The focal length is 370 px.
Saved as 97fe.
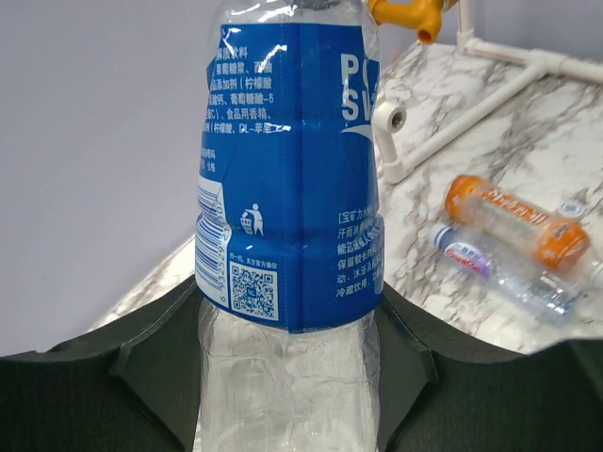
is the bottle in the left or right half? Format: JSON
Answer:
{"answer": "right"}
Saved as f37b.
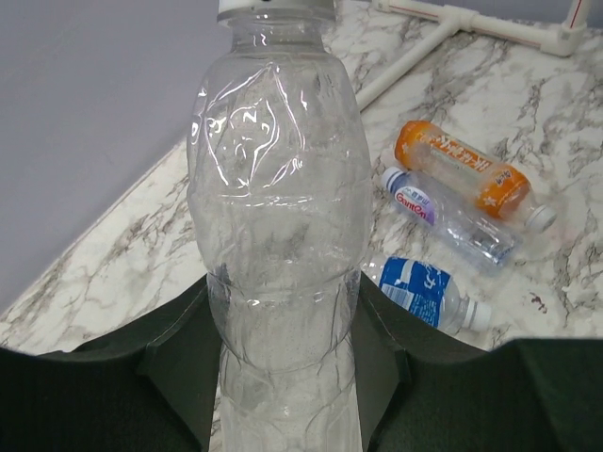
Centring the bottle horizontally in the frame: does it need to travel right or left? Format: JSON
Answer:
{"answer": "left"}
